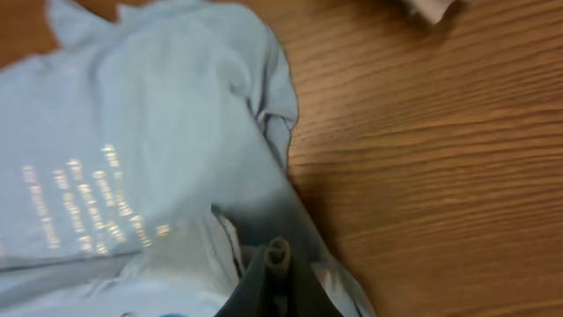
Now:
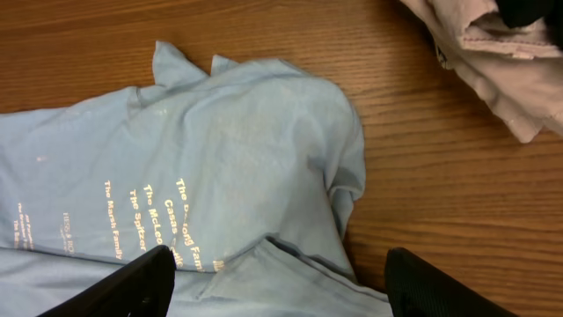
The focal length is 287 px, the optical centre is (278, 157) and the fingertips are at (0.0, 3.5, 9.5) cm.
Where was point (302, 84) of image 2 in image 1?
[210, 12]
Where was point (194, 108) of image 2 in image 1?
[104, 61]
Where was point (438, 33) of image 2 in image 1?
out of view
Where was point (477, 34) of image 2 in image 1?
out of view
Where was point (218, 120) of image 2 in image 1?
[132, 67]
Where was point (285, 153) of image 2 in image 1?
[209, 89]
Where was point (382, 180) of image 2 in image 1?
[315, 102]
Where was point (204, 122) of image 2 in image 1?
[117, 73]
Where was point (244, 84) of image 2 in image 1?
[151, 23]
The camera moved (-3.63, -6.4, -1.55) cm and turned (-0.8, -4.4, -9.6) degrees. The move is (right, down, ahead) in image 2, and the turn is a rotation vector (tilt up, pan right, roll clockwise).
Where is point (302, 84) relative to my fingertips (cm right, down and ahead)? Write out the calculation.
In image 1: (210, 12)
Lens distortion: small
Without the rotation = (210, 12) rotated by (0.8, 4.4, 9.6) degrees = (258, 1)
Parallax in y = 1 − 84 = -83 px
Pixels from centre = 1 − 157 = -156 px
Depth = (focal length × move down − pixels from centre × move ahead) ÷ parallax = (287 × (-6.4) − (-156) × (-1.55)) ÷ (-83) = (-1836.8 − 241.8) ÷ (-83) = -2078.6 ÷ (-83) = 25.0 cm
Right of the camera = (x − centre x) × depth ÷ focal length = (302 − 278) × 25.0 ÷ 287 = 2.1 cm
Down from the camera = (y − centre y) × depth ÷ focal length = (84 − 157) × 25.0 ÷ 287 = -6.4 cm
From the fingertips = (right, down, depth) − fingertips = (2.1, -6.4, 25.0) − (0.0, 3.5, 9.5) = (2.1, -9.9, 15.5) cm
Would closing now pinch that exact spot? no
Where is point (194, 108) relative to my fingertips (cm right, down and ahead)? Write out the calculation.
In image 1: (104, 61)
Lens distortion: small
Without the rotation = (104, 61) rotated by (0.8, 4.4, 9.6) degrees = (150, 35)
Parallax in y = 35 − 108 = -73 px
Pixels from centre = 35 − 157 = -122 px
Depth = (focal length × move down − pixels from centre × move ahead) ÷ parallax = (287 × (-6.4) − (-122) × (-1.55)) ÷ (-73) = (-1836.8 − 189.1) ÷ (-73) = -2025.9 ÷ (-73) = 27.8 cm
Right of the camera = (x − centre x) × depth ÷ focal length = (194 − 278) × 27.8 ÷ 287 = -8.1 cm
Down from the camera = (y − centre y) × depth ÷ focal length = (108 − 157) × 27.8 ÷ 287 = -4.7 cm
From the fingertips = (right, down, depth) − fingertips = (-8.1, -4.7, 27.8) − (0.0, 3.5, 9.5) = (-8.1, -8.2, 18.3) cm
Would closing now pinch that exact spot? no
